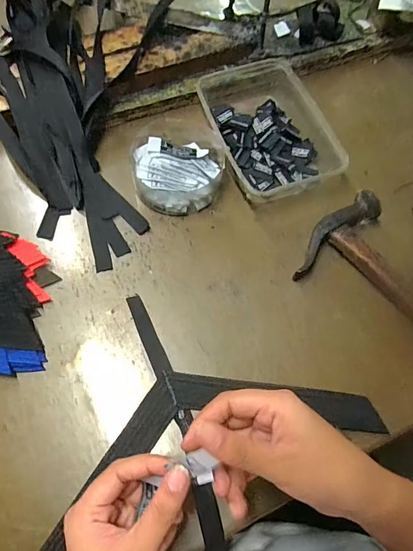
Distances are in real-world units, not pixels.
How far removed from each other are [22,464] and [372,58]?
24.40 inches

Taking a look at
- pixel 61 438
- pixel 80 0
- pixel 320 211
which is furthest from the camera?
pixel 80 0

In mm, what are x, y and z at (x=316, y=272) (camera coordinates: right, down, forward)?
(113, -2, 405)

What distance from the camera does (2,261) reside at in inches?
14.27

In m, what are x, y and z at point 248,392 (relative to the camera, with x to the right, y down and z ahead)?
(0.028, 0.078, 0.258)

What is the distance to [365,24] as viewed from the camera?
539 millimetres

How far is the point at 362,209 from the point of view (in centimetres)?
41.1

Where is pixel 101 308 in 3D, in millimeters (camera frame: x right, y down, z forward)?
(-101, 32, 377)

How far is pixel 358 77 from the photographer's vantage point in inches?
20.98

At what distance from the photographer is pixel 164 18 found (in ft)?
1.598

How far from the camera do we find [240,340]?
373 mm

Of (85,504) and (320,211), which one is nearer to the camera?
(85,504)

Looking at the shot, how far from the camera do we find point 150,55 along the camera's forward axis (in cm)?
46.1

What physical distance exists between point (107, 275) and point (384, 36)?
0.479 meters

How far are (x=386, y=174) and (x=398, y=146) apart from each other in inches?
2.23

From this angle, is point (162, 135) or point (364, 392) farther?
point (162, 135)

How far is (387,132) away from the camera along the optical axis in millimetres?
505

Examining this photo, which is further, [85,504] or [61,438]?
[61,438]

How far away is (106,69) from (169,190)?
0.163 meters

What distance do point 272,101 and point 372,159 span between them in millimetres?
138

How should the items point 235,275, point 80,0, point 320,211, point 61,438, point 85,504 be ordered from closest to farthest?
point 85,504 → point 61,438 → point 235,275 → point 320,211 → point 80,0

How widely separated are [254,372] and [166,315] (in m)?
0.100

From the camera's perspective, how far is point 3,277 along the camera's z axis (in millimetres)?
355
